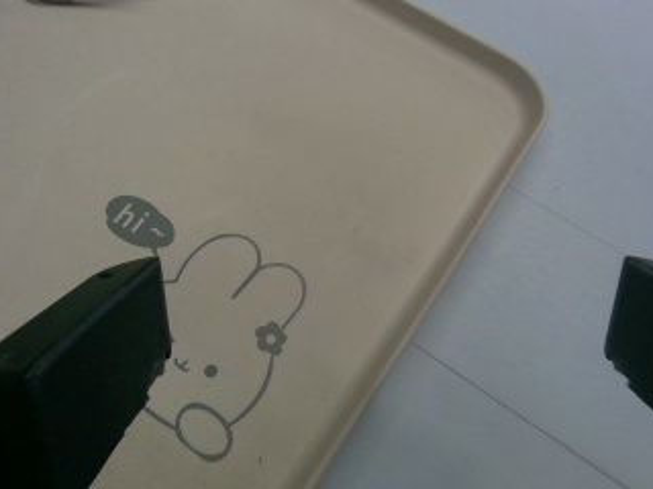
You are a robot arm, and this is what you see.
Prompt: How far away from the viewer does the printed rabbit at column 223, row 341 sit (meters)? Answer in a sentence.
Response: From the lens, the printed rabbit at column 223, row 341 is about 0.17 meters away.

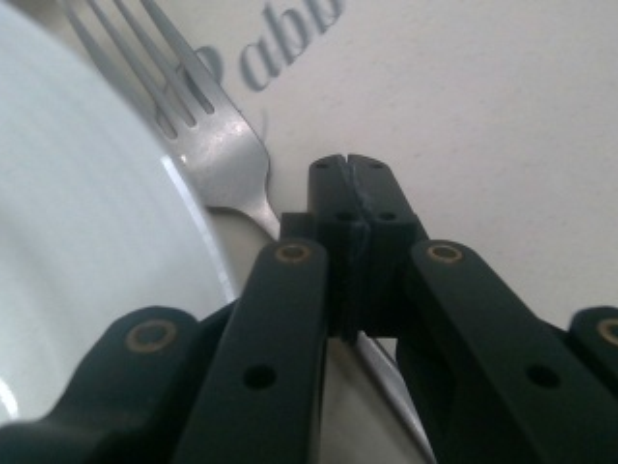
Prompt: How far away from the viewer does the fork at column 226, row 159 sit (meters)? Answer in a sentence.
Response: From the lens, the fork at column 226, row 159 is about 0.11 meters away.

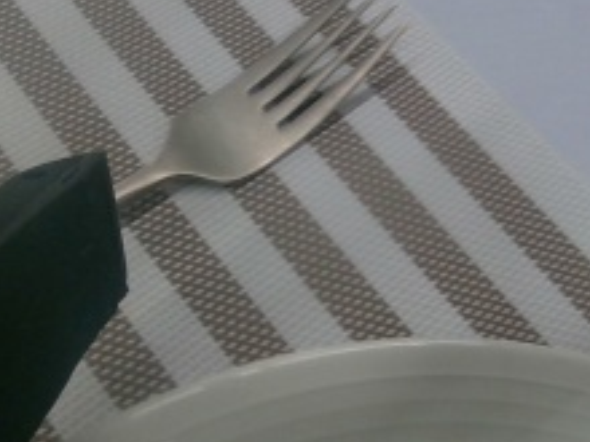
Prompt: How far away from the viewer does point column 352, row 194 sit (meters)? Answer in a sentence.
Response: From the lens, point column 352, row 194 is about 0.14 meters away.

